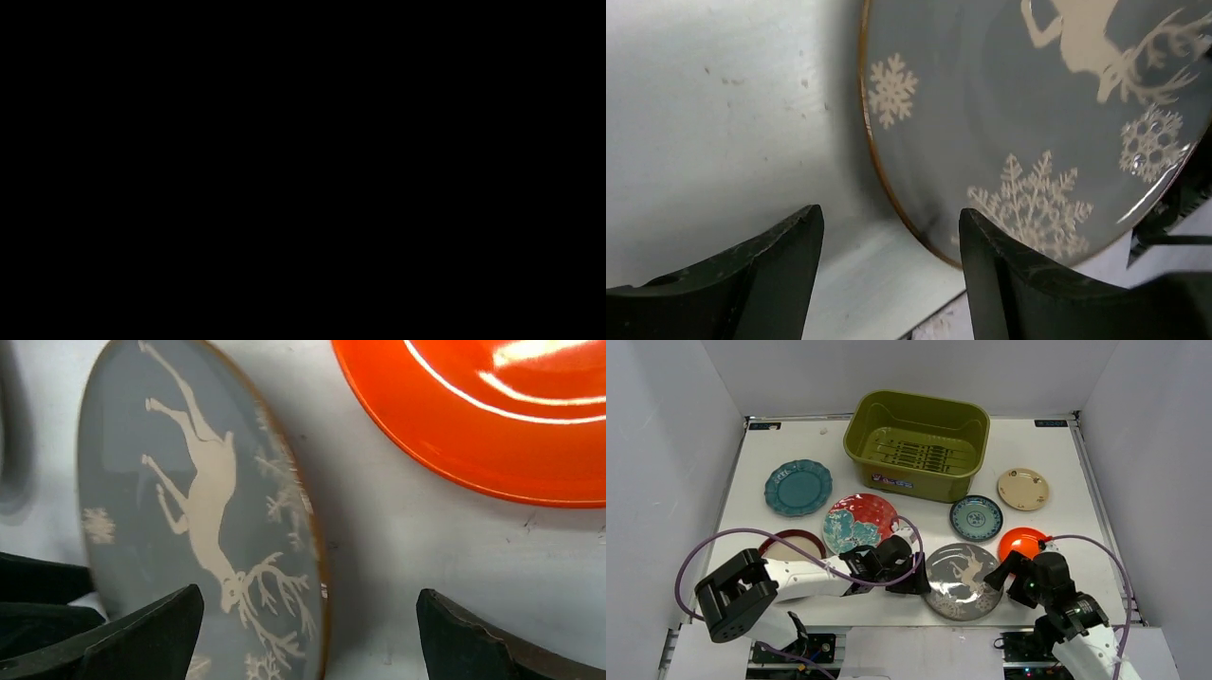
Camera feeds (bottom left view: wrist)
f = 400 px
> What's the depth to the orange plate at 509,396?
~11.4 cm
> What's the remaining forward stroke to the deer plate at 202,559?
~4.5 cm
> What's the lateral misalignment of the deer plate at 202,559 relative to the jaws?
left 5.7 cm
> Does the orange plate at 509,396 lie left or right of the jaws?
right
